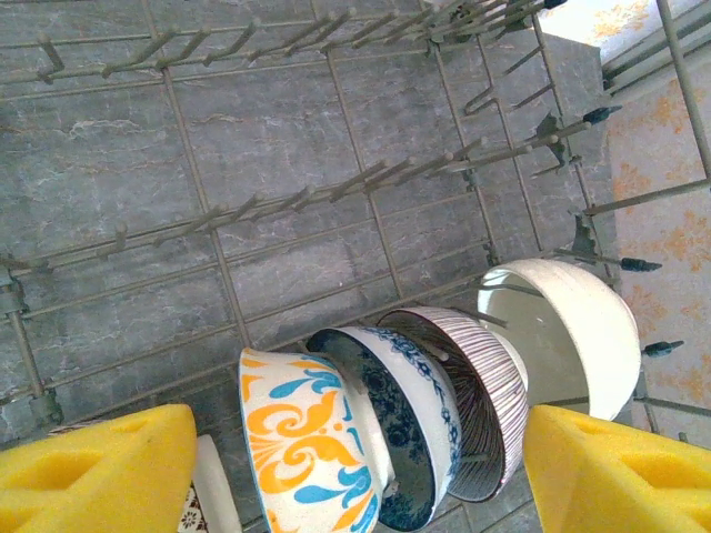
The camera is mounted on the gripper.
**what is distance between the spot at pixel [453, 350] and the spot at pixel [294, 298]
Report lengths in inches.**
5.2

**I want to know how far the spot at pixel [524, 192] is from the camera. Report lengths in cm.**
39.9

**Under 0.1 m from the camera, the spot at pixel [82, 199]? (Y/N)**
N

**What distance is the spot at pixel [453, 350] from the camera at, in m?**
0.223

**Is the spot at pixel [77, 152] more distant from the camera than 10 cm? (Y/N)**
Y

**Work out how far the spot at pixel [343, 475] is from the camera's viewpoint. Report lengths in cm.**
18.1

